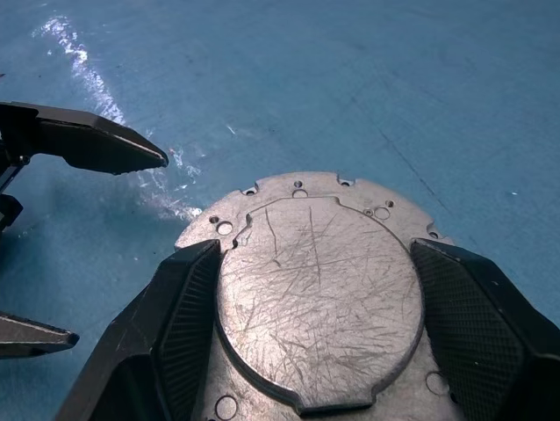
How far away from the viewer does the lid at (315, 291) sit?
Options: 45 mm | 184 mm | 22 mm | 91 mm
91 mm
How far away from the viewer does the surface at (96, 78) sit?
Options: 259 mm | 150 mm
259 mm
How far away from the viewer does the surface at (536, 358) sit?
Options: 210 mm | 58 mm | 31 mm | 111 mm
58 mm
